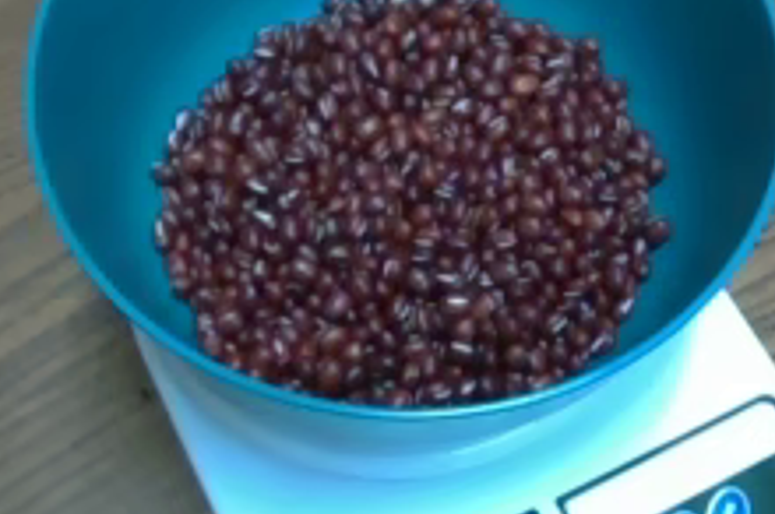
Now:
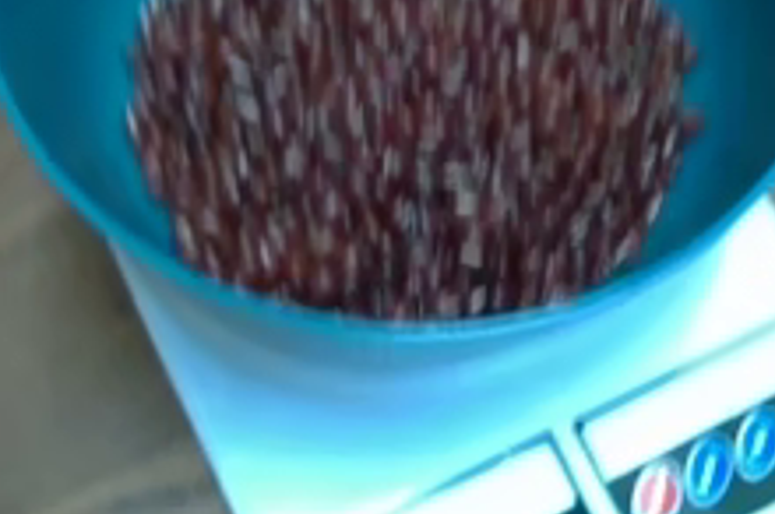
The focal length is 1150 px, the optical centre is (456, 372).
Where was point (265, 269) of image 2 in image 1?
[278, 359]
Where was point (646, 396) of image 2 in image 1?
[623, 475]
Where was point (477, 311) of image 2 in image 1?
[468, 396]
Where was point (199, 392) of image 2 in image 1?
[216, 470]
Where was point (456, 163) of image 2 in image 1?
[448, 264]
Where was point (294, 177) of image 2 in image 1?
[304, 277]
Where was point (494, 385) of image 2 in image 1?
[485, 464]
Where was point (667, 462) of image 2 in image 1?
out of view
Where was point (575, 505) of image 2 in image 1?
out of view
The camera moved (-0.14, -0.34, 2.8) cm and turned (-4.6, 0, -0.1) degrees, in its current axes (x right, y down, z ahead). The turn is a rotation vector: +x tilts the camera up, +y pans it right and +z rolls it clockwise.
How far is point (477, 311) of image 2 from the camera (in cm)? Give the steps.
Match in image 1: (468, 396)
Lens distortion: small
Corrected for the turn = (468, 396) rotated by (4.6, 0, 0.1) degrees = (468, 304)
Parallax in x = 468 − 477 = -9 px, too small to triangulate
Depth ≈ 24.3 cm
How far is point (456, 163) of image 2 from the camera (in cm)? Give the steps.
Match in image 1: (448, 264)
Lens distortion: small
Corrected for the turn = (448, 264) rotated by (4.6, 0, 0.1) degrees = (448, 170)
Parallax in x = 448 − 456 = -8 px, too small to triangulate
Depth ≈ 25.4 cm
